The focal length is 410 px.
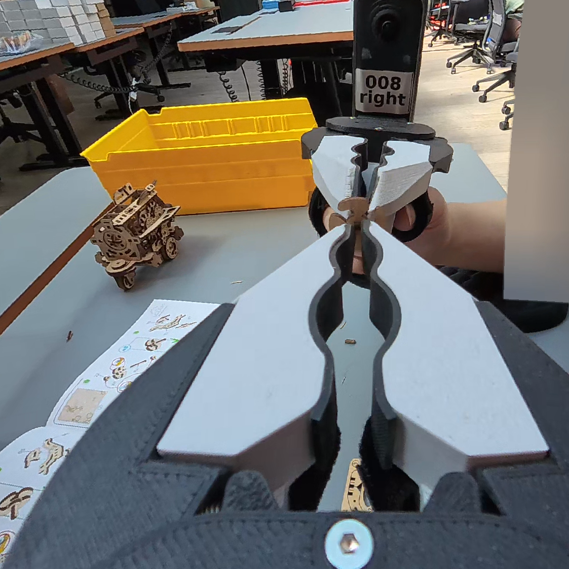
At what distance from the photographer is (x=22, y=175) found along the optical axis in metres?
3.222

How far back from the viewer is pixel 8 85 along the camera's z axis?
7.639ft

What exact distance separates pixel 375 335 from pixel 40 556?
1.082 feet

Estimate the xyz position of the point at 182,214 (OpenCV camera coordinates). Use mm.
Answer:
(-134, -106, 621)

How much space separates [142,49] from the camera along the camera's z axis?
185.64 inches

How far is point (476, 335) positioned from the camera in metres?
0.080

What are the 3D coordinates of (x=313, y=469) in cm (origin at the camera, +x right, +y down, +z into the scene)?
(2.5, 12.3, 28.4)

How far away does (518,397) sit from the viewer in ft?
0.220

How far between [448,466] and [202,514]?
0.037m

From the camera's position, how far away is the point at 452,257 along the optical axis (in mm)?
337

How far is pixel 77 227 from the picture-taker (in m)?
0.640

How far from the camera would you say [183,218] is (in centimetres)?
61.5

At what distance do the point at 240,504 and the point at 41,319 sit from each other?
476 mm

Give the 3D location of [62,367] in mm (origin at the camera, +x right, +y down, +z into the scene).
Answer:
(-187, 70, 414)

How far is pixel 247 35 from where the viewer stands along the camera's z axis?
1.624 metres
